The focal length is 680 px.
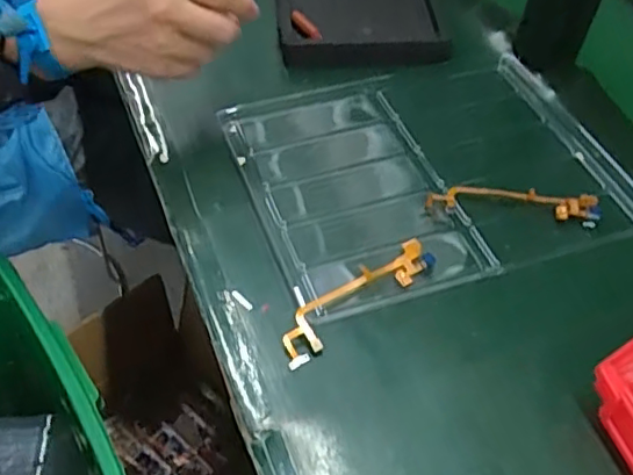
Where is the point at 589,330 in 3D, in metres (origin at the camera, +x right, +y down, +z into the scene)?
(0.178, 0.061, 0.452)

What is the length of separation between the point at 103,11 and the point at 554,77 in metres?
0.402

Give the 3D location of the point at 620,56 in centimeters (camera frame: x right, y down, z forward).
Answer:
(27.1, -16.1, 62.9)

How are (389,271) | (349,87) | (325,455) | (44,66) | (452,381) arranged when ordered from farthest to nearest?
1. (349,87)
2. (44,66)
3. (389,271)
4. (452,381)
5. (325,455)

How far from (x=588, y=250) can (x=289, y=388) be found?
0.800 ft

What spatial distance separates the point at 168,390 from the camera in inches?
42.62

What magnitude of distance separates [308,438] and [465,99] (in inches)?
14.22

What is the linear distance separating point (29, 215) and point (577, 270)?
2.313 feet

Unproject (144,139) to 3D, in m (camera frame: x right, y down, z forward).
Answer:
(-0.138, -0.078, 0.542)

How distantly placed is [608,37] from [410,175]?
24.3cm

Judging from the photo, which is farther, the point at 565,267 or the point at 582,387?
the point at 565,267

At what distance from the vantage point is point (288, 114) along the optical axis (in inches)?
22.97

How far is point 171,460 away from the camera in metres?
0.966

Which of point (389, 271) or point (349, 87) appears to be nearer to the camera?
point (389, 271)

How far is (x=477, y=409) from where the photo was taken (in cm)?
40.9

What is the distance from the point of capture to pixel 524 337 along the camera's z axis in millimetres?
445

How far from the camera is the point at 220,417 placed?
1012 millimetres

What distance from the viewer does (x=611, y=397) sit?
14.91 inches

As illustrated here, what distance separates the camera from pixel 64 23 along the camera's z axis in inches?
19.38

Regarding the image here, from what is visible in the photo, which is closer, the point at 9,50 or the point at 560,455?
the point at 560,455

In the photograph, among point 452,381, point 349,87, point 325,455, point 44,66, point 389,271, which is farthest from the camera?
point 349,87

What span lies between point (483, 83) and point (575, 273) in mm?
229

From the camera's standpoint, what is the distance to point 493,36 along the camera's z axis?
678mm
